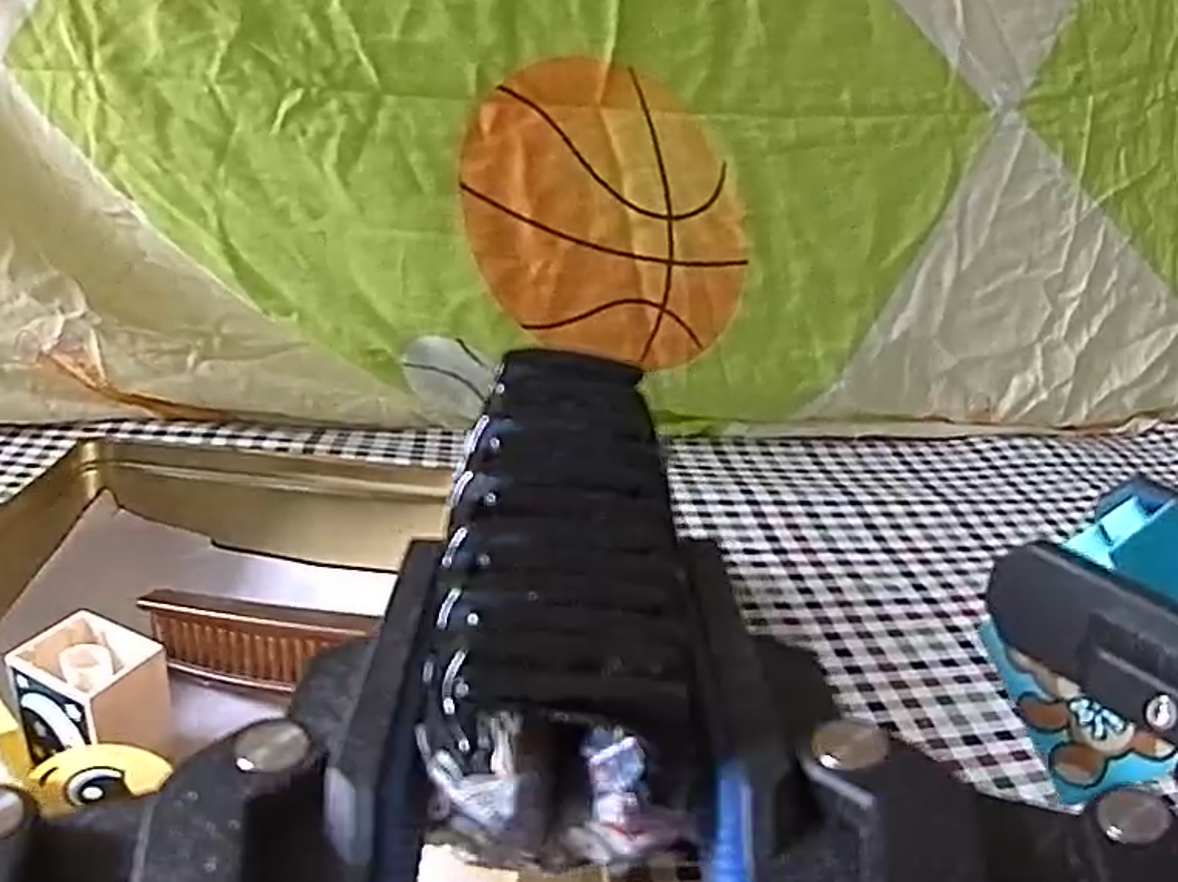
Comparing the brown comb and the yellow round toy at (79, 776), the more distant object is the brown comb.
